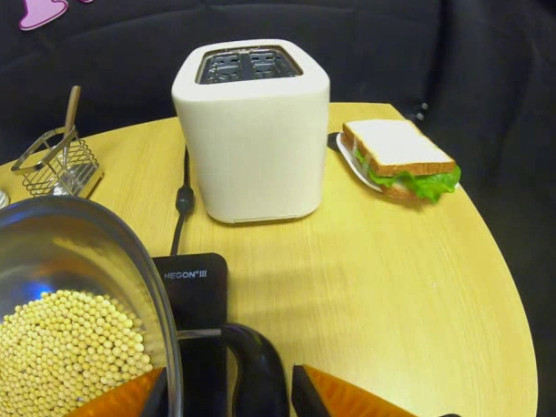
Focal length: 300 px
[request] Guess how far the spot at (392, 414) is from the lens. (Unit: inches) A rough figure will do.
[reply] Looks like 3 inches.
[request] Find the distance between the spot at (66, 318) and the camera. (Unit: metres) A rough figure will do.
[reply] Maybe 0.17 metres.
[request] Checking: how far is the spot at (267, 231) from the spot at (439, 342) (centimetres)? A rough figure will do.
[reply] 21 centimetres or so.
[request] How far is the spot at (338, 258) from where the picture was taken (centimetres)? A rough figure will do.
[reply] It's 27 centimetres away.
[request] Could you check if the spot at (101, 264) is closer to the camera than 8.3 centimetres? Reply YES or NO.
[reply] NO
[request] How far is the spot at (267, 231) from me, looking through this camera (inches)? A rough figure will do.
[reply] Close to 12 inches.
